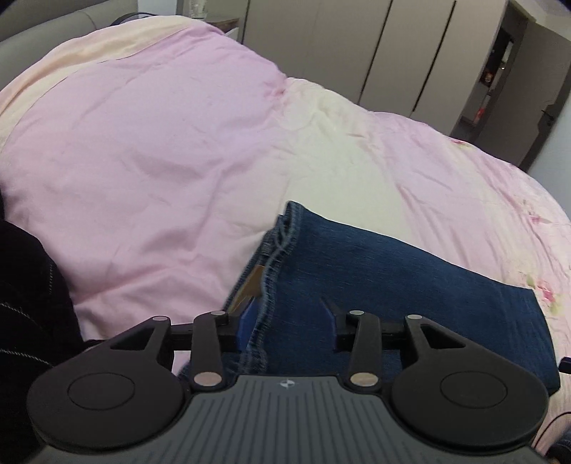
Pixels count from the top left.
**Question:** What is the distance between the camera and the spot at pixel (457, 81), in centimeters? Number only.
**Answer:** 140.0

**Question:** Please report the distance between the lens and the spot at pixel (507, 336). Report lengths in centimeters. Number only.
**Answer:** 27.3

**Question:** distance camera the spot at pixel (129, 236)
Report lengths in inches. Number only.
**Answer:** 9.4

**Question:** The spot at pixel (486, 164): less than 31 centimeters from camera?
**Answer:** No

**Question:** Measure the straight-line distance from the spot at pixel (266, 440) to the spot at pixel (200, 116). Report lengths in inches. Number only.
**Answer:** 17.1

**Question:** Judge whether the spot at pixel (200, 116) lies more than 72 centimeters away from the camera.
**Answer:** No

